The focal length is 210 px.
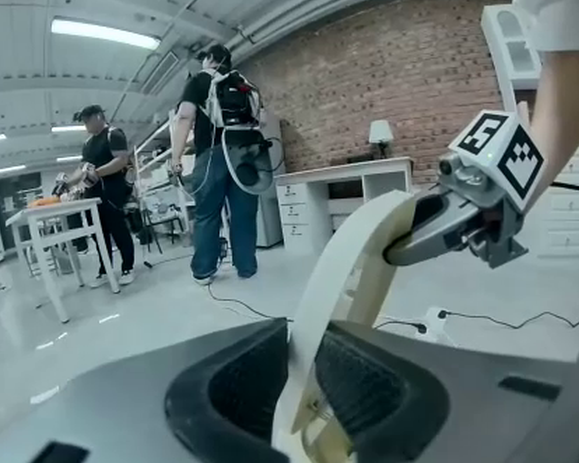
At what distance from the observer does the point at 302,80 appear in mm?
2076

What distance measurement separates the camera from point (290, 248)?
209.4 centimetres

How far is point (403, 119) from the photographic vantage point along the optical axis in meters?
1.645

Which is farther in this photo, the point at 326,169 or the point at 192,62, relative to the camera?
the point at 192,62

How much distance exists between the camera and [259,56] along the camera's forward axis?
229.3cm

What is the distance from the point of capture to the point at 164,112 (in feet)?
11.966

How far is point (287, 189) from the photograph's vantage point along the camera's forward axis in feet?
6.288

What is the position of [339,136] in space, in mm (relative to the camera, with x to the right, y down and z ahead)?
(519, -1000, 2048)

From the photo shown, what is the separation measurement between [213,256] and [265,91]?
86.91 inches

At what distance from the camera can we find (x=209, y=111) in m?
1.185

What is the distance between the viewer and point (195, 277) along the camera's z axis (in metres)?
1.533

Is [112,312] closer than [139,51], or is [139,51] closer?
[112,312]

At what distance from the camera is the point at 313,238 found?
76.60 inches

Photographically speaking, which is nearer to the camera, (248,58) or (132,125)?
(248,58)

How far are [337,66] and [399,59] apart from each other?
64.1 cm

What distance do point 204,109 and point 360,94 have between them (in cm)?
150.7

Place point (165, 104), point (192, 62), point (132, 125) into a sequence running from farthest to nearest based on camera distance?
point (132, 125), point (165, 104), point (192, 62)

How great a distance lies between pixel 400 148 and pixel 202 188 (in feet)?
5.724

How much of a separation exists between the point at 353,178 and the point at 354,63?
1209 millimetres

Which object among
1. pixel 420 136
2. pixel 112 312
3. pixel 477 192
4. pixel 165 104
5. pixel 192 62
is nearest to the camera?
pixel 477 192

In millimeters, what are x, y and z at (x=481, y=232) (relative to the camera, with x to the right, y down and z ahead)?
(198, 5, 172)

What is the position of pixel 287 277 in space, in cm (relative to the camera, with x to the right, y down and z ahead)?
(-1.6, 33.3, 150.6)

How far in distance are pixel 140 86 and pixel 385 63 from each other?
393.5cm
